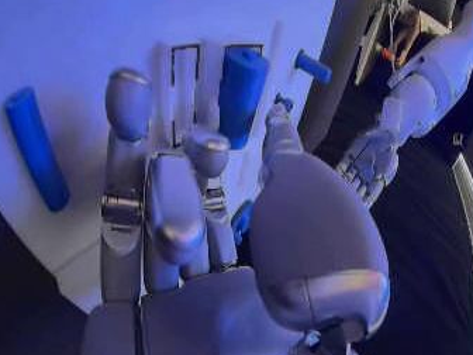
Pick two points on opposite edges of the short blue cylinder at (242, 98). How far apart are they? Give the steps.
Real size ≈ 2.7 cm
Edges: (220, 95), (259, 101)
Size in the image = √((259 - 220)² + (101 - 95)²) = 39 px
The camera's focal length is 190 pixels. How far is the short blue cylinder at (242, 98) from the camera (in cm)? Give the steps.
Distance = focal length × real size / size in the image = 190 × 2.7 / 39 = 13.2 cm
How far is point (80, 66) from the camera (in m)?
0.068
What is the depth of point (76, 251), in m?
0.103
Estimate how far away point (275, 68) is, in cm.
19.3
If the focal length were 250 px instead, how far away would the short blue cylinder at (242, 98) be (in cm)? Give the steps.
Distance = focal length × real size / size in the image = 250 × 2.7 / 39 = 17.3 cm
